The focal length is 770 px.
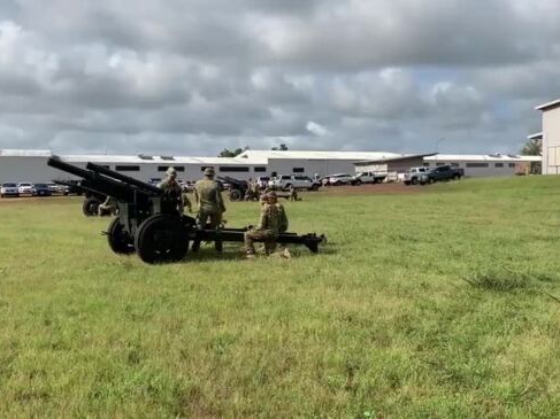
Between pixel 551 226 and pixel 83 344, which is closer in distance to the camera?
pixel 83 344

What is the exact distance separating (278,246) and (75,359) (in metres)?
8.36

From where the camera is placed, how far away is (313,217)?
2509 centimetres

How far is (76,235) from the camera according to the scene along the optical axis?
1874 centimetres

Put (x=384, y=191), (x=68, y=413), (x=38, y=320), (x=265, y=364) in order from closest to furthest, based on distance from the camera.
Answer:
(x=68, y=413) → (x=265, y=364) → (x=38, y=320) → (x=384, y=191)

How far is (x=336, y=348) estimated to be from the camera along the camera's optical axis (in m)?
6.22

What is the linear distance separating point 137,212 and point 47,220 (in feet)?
47.0

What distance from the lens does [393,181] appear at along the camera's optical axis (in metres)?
75.9

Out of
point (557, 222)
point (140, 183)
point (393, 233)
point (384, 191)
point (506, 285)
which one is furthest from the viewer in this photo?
point (384, 191)

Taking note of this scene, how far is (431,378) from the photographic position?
211 inches

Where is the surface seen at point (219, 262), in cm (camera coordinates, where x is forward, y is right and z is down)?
(1227, -96, 84)

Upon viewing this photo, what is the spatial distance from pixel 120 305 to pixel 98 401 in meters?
3.37

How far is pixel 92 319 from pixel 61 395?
2.46 metres

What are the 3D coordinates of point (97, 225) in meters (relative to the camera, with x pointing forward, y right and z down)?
(23.01, -5.38, 0.47)

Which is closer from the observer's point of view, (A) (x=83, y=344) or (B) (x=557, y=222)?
(A) (x=83, y=344)

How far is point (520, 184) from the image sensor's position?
159ft

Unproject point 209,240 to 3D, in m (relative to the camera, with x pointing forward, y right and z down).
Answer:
(12.98, -1.17, 0.52)

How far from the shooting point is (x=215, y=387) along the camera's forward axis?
17.2 feet

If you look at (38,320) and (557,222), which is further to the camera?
(557,222)

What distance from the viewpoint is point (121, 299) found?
8729 mm

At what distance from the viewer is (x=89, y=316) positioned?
25.3ft

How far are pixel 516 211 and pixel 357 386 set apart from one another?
80.0 ft

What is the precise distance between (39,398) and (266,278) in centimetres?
546
